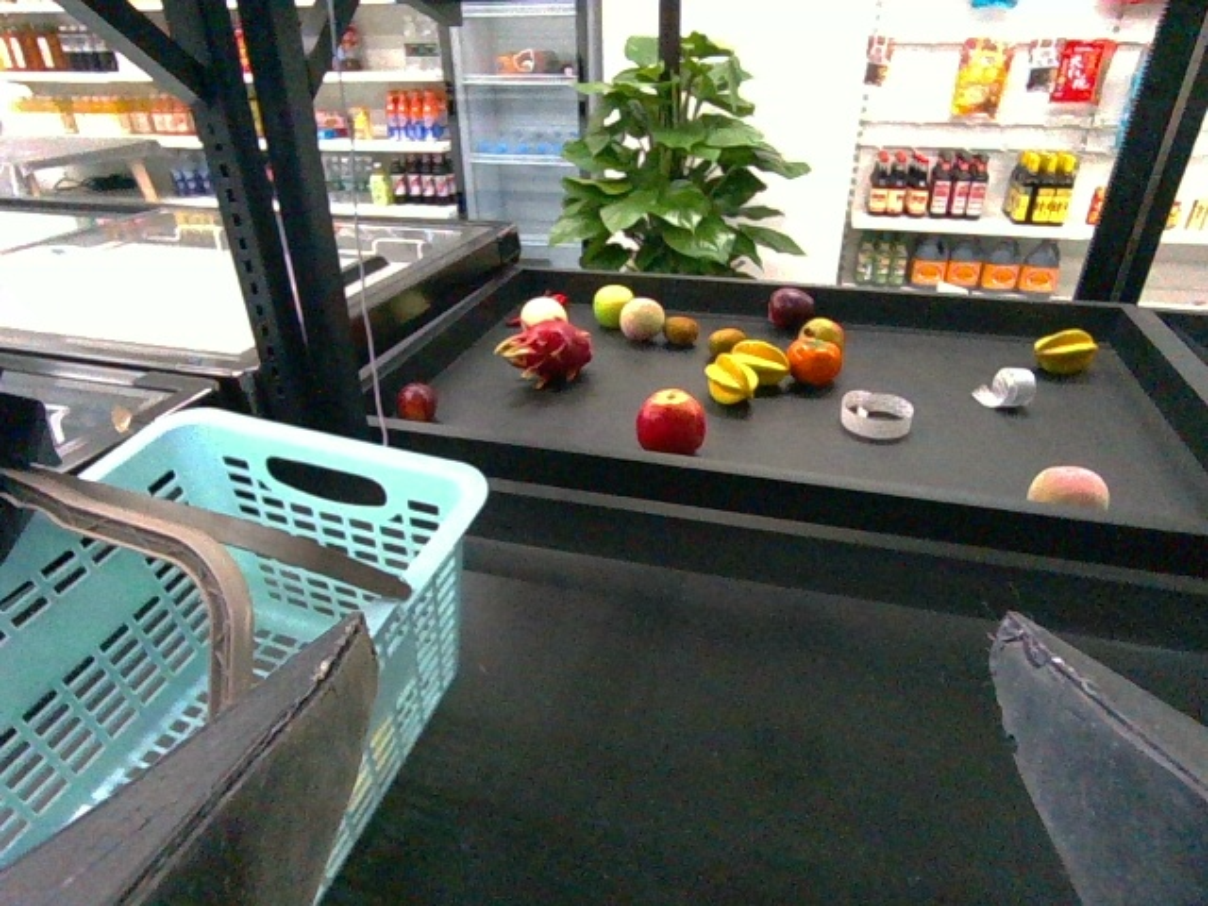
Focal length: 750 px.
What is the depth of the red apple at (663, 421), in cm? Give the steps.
Real size ≈ 8.9 cm
Edges: (637, 421), (704, 421)
Size in pixels = 704 - 637 = 67 px
Depth = focal length × real size / size in pixels = 750 × 8.9 / 67 = 99.6 cm
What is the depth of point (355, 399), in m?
0.93
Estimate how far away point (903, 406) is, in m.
1.07
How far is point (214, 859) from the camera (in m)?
0.07
